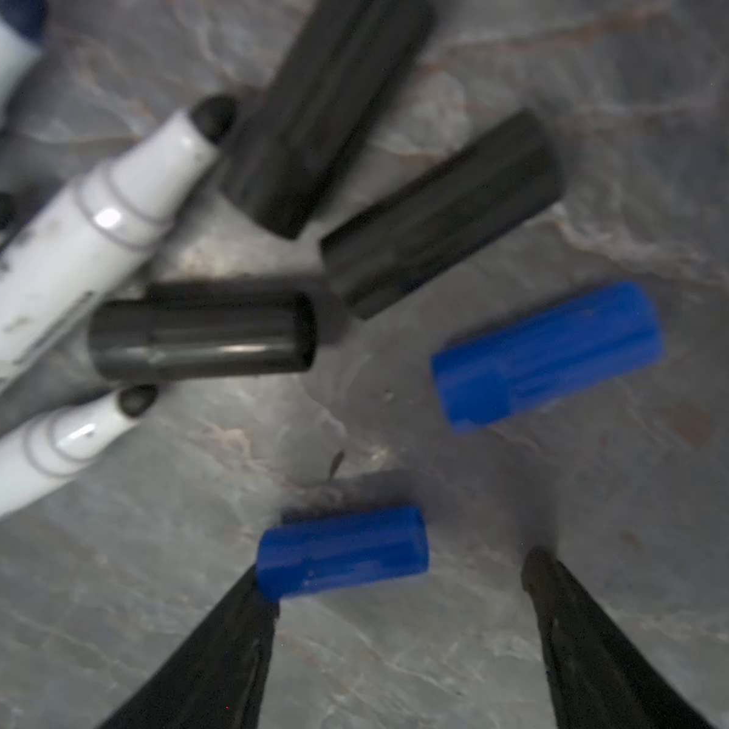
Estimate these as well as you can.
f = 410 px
In the tool frame, what is the left/right and up/down move toward the blue cap near x=591, y=340? Answer: Right by 0.029 m; up by 0.061 m
Could you estimate how far the blue cap near x=591, y=340 is from the camera? Answer: 0.063 m
